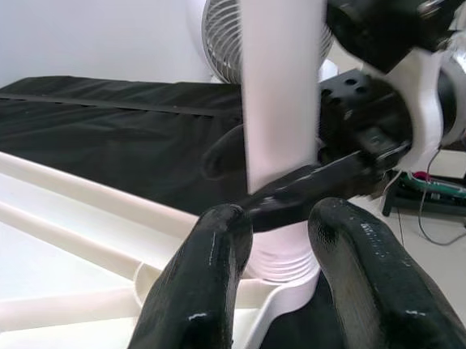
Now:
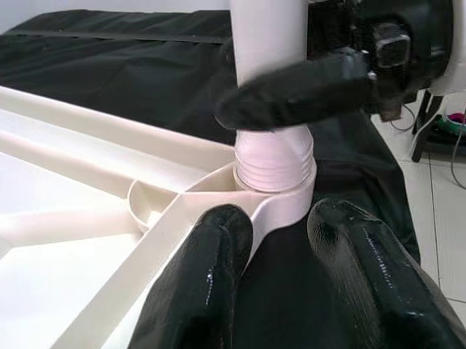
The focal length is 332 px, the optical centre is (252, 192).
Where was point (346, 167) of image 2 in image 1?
hidden
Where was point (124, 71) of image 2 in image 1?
[106, 140]
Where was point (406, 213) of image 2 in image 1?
hidden
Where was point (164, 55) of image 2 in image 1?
[146, 124]
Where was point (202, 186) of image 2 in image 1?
hidden
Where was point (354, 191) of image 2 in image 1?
hidden
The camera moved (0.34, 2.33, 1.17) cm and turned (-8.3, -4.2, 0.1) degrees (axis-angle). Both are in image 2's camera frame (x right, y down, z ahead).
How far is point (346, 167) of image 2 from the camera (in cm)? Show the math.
Match in image 1: hidden, so can't triangulate
Depth by eye: about 27.2 cm
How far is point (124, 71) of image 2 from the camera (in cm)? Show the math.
Match in image 1: (106, 140)
Lens distortion: small
Without the rotation = (106, 140) rotated by (8.3, 4.2, -0.1) degrees = (130, 92)
Disparity in y = 92 - 71 = 21 px
Pixels from centre = 92 - 192 = -100 px
Depth = (focal length * move down - pixels from centre * move ahead) / disparity = (332 * 2.33 - (-100) * 1.17) / 21 = (773.56 - (-117)) / 21 = 890.56 / 21 = 42.4 cm
